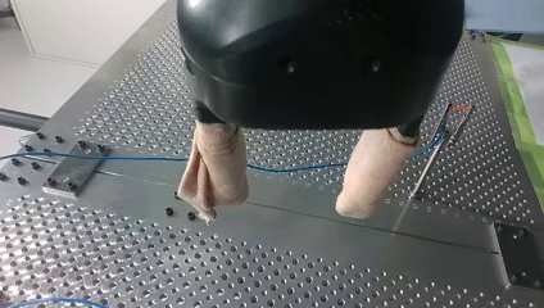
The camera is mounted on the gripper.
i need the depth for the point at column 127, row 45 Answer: about 32.2 in
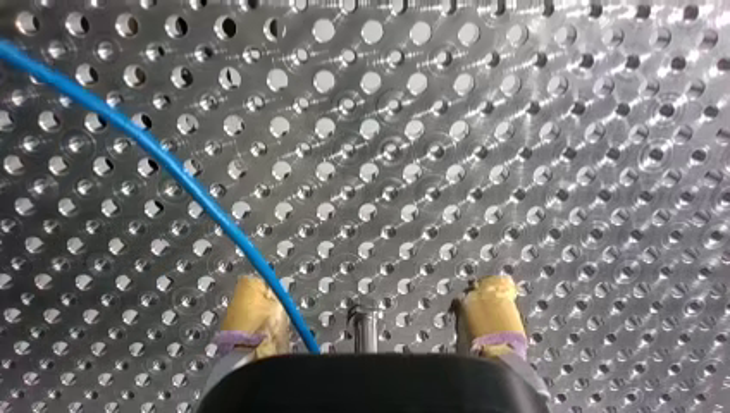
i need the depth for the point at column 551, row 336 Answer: about 10.8 in
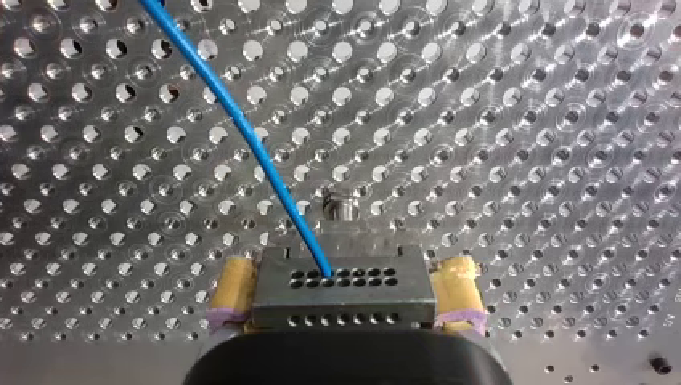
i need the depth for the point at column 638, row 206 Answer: about 10.2 in
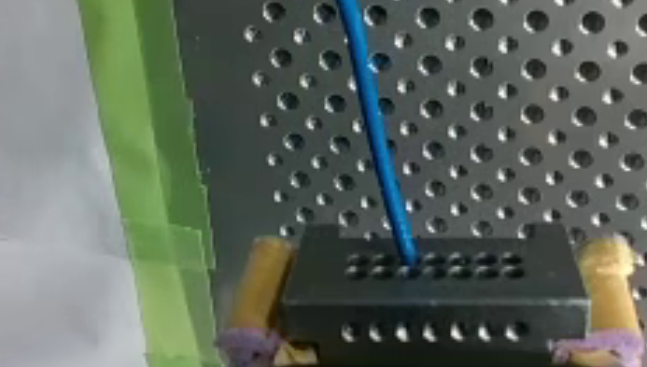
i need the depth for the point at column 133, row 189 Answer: about 15.7 in
